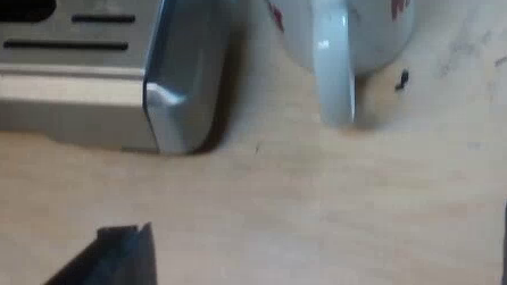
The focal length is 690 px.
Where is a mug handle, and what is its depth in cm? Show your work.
Pixel: (332, 53)
Edges: (313, 61), (350, 58)
Apparent span = √((350 - 313)² + (61 - 58)²) = 37 px
Physical span ≈ 1.7 cm
Depth = focal length · physical span / apparent span = 690 · 1.7 / 37 = 31.7 cm
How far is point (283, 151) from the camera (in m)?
0.375
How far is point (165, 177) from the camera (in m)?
0.376
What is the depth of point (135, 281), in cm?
10.4
